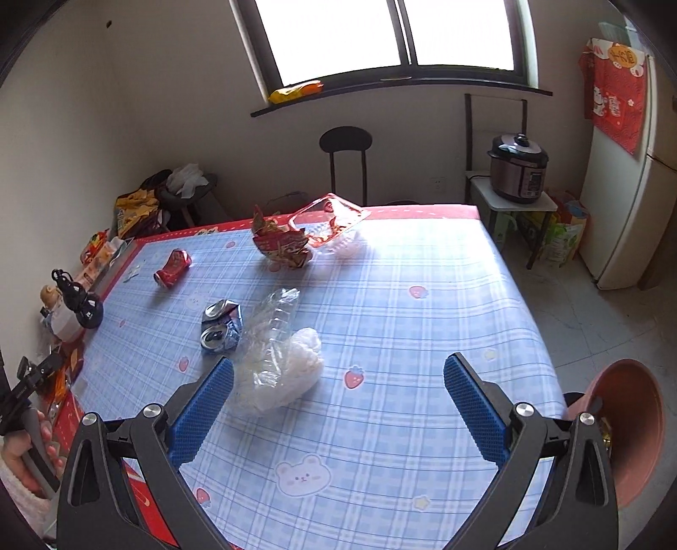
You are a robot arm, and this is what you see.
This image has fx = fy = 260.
The z-distance from the camera to the surface at (431, 462) is 21.4 cm.
The z-distance from the camera to the torn snack wrapper at (281, 243) is 38.1 cm.
The z-distance from the camera to the rice cooker at (518, 167) is 78.2 cm.
The z-distance from the camera to the surface at (209, 78) is 88.5 cm.
